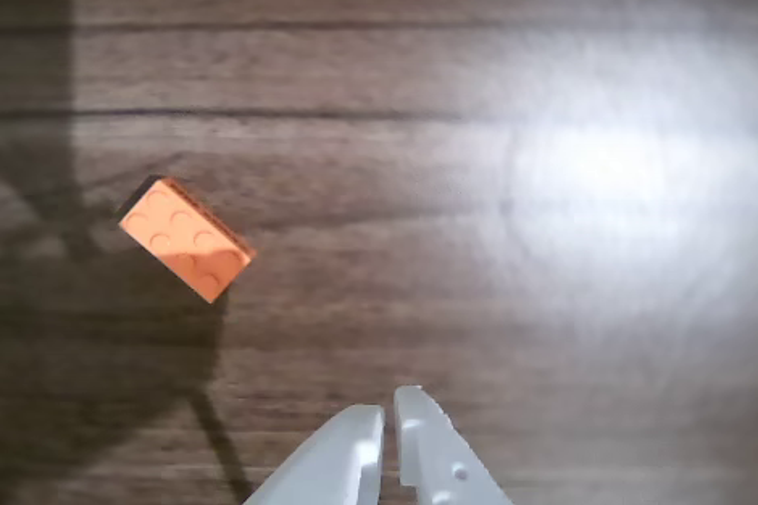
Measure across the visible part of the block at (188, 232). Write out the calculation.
Physical span: about 2.0 cm
Endpoints: (162, 262), (208, 210)
Span in the image = sqrt((208 - 162)^2 + (262 - 210)^2) = 69 px
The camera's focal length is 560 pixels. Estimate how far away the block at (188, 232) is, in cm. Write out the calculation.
Distance = focal length * physical span / span in the image = 560 * 2.0 / 69 = 16.2 cm
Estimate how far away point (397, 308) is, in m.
0.17
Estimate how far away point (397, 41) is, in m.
0.17
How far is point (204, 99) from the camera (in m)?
0.17
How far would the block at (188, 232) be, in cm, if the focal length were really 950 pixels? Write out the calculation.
Distance = focal length * physical span / span in the image = 950 * 2.0 / 69 = 27.5 cm
